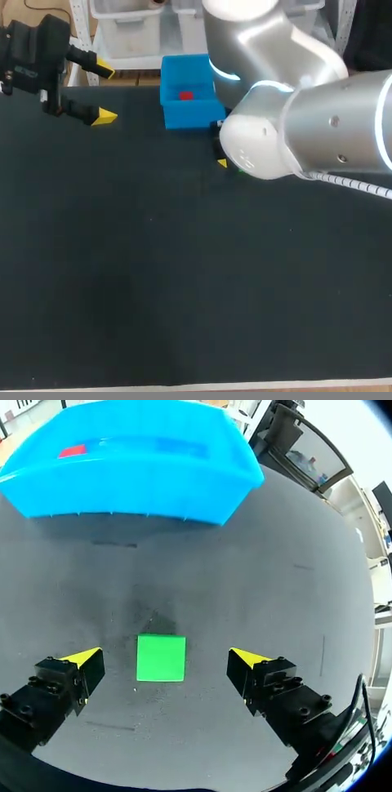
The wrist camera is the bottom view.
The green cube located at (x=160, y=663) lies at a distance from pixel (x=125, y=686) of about 4.6 centimetres.
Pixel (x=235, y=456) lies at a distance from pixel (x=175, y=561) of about 10.5 centimetres.
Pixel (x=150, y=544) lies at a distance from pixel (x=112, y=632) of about 7.6 centimetres.
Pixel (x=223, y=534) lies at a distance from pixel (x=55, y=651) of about 17.9 centimetres.
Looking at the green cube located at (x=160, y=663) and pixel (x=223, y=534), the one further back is pixel (x=223, y=534).
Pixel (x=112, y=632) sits 11.5 centimetres from the camera.
